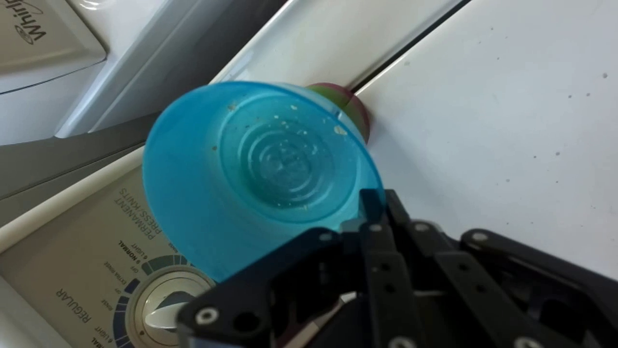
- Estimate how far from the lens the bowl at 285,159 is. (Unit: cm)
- 19.7 centimeters
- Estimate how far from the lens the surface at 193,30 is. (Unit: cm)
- 37.2 centimeters
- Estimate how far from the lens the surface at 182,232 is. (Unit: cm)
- 18.8 centimeters
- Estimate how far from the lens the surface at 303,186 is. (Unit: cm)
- 20.4 centimeters
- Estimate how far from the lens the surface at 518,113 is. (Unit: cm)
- 25.5 centimeters
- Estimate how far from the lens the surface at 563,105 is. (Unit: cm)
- 24.5 centimeters
